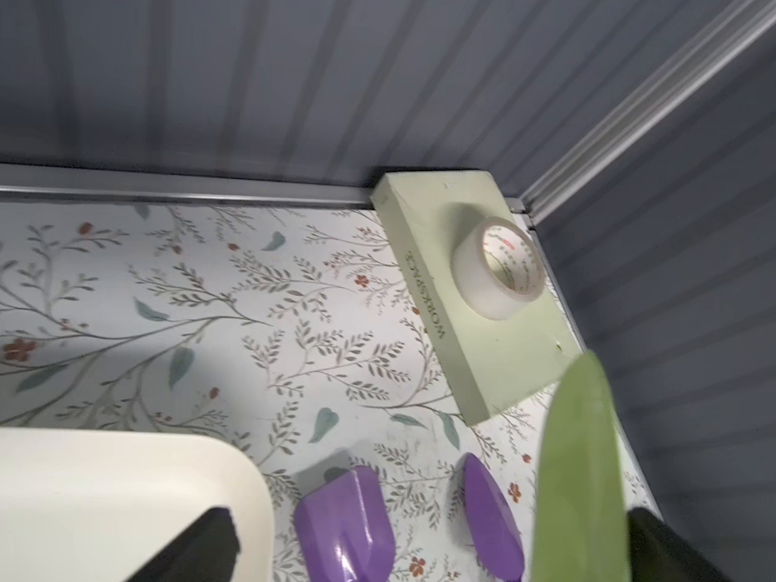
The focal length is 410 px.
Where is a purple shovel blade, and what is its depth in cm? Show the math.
Location: (342, 520)
Edge pixels: (306, 565), (394, 539)
Size in pixels = sqrt((394 - 306)^2 + (565 - 539)^2) = 92 px
Physical size ≈ 6.7 cm
Depth = focal length * physical size / size in pixels = 410 * 6.7 / 92 = 29.9 cm
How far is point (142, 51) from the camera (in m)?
0.286
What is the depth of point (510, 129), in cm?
51.2
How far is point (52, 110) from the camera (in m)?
0.300
